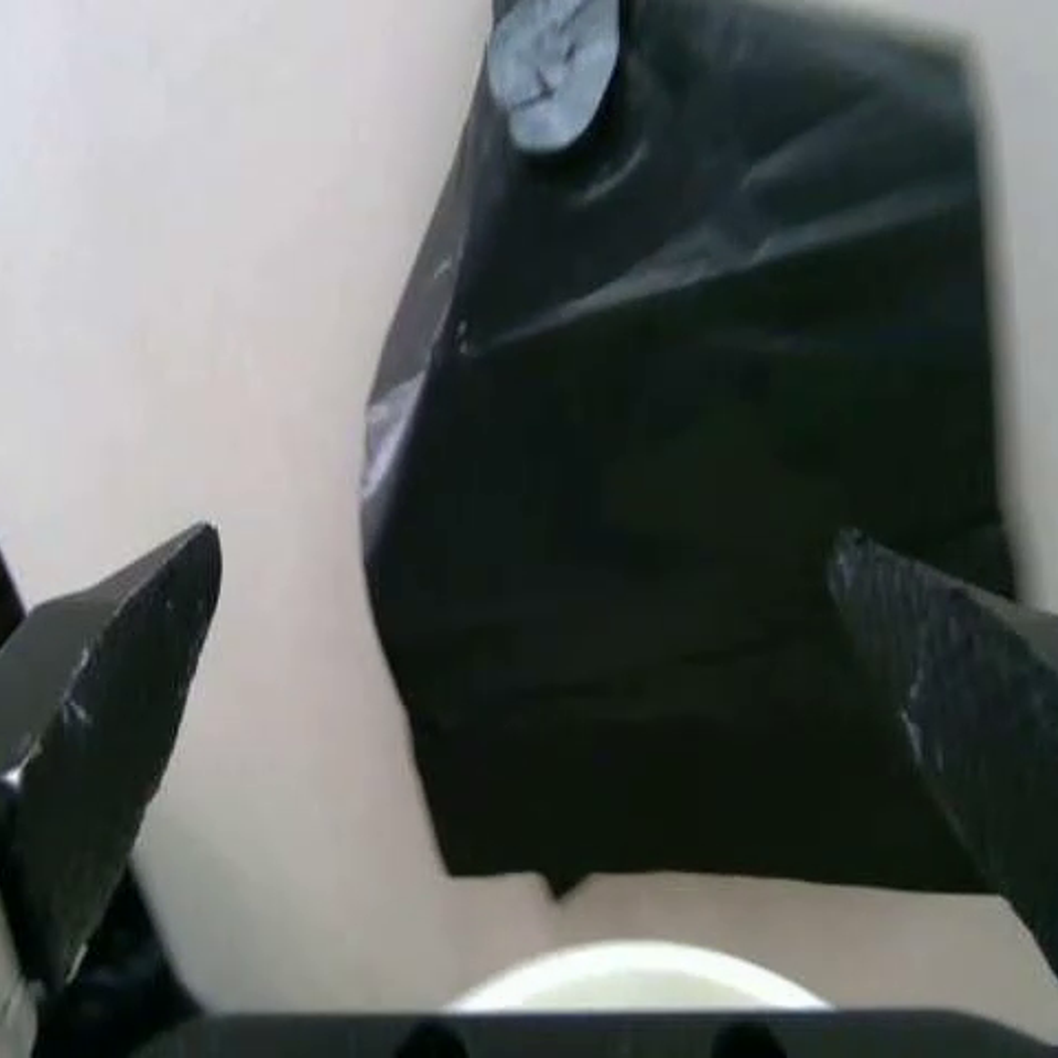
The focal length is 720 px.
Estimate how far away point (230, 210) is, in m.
0.47
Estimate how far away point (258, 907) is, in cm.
66.1
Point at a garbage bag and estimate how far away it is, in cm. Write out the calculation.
Location: (688, 347)
Edge pixels: (367, 442), (993, 446)
Apparent span = √((993 - 367)² + (446 - 442)²) = 626 px
Actual span ≈ 28.7 cm
Depth = focal length × actual span / apparent span = 720 × 28.7 / 626 = 33.0 cm
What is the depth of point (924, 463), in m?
0.29
